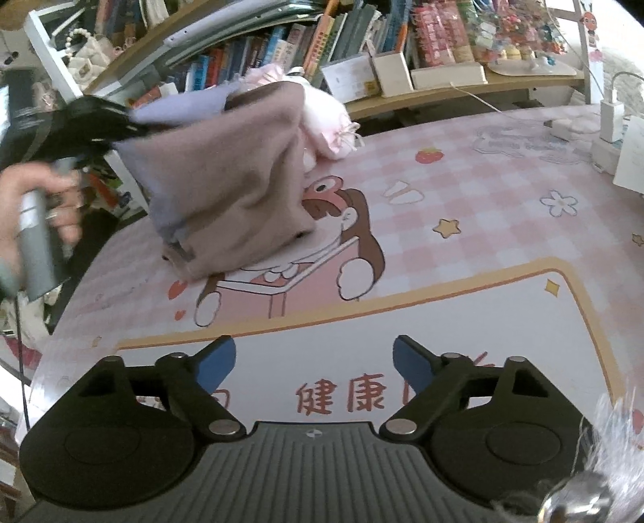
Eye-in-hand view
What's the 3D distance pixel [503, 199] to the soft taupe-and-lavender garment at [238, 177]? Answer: A straight line from pixel [503, 199] to the soft taupe-and-lavender garment at [238, 177] would be 28 cm long.
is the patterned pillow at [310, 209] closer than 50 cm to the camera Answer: I can't find the patterned pillow in this picture.
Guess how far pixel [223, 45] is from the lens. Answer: Along the camera's viewing axis, pixel [223, 45] is 42 cm out.
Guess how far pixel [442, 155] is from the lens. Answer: In this image, the depth of pixel [442, 155] is roughly 33 cm.
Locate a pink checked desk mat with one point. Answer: [463, 209]
